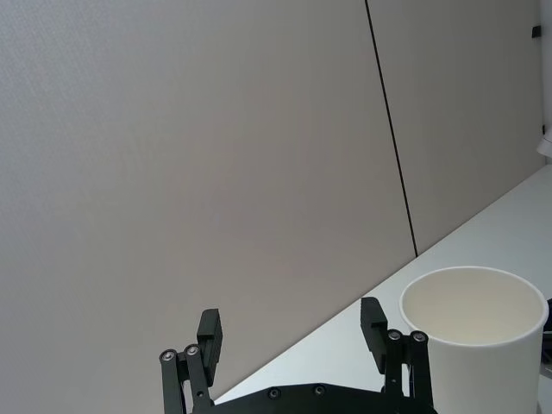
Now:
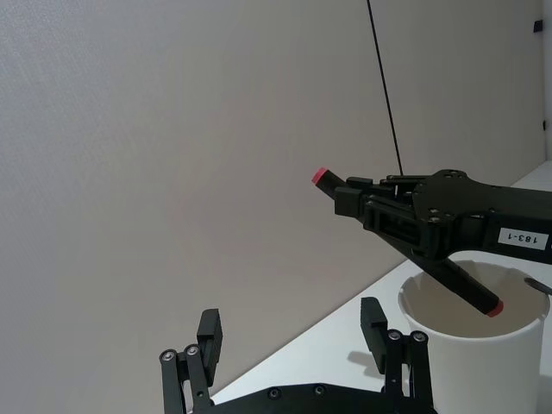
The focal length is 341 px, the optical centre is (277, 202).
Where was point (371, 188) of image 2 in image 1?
moved
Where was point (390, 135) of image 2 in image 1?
[390, 141]
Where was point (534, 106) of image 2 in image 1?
[533, 110]
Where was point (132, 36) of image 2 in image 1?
[135, 46]
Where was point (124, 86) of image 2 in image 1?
[127, 95]
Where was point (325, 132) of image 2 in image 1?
[325, 138]
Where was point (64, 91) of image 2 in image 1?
[68, 101]
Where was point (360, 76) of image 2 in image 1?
[360, 82]
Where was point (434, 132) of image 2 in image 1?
[433, 137]
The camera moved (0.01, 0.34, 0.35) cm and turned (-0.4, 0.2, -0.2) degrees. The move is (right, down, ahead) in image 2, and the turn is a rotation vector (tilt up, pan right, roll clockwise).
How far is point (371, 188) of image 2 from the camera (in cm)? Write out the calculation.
In image 1: it moved, so can't triangulate
Depth by eye ≈ 23.0 cm
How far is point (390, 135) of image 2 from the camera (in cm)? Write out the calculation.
In image 1: (390, 141)
Lens distortion: small
With the camera's turn undone = (390, 141) rotated by (0.4, -0.2, 0.2) degrees = (389, 139)
Parallax in y = 139 - 135 = 4 px, too small to triangulate
Depth by eye ≈ 44.0 cm
